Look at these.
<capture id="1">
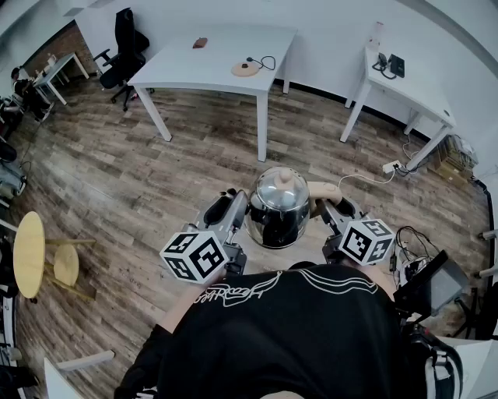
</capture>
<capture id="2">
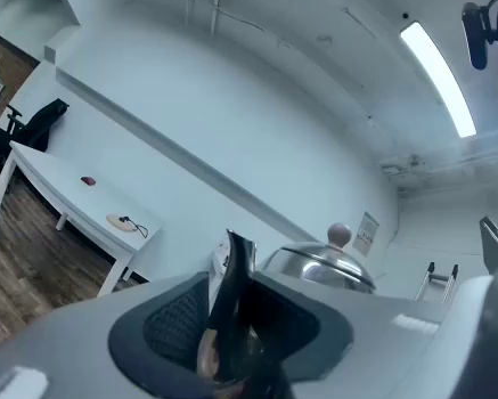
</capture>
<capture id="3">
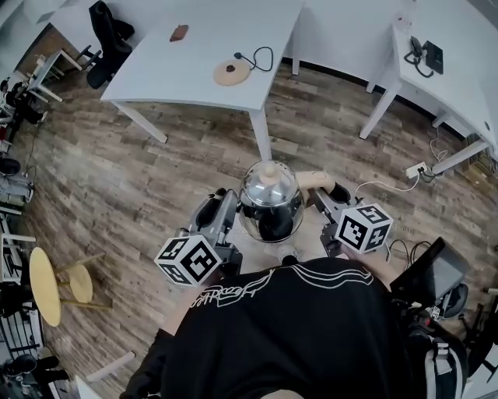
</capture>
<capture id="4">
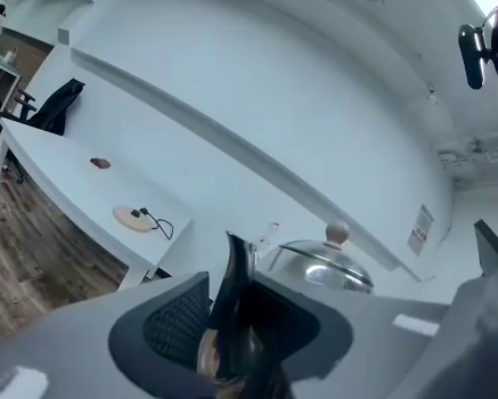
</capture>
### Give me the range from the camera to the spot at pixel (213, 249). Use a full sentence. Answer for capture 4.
The camera is separated from the spot at pixel (213, 249) by 150 cm.

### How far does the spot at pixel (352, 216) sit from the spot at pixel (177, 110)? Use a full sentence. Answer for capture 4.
Taking depth into account, the spot at pixel (177, 110) and the spot at pixel (352, 216) are 191 cm apart.

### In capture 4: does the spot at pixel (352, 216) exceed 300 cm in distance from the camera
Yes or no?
no

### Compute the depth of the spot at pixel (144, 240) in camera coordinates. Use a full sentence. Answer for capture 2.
The z-distance from the camera to the spot at pixel (144, 240) is 81 cm.

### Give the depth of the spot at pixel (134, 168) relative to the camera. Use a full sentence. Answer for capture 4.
Relative to the camera, the spot at pixel (134, 168) sits at a depth of 137 cm.

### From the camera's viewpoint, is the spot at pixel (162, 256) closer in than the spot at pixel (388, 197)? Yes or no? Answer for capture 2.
yes

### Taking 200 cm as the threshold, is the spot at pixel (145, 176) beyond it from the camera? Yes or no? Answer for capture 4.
no

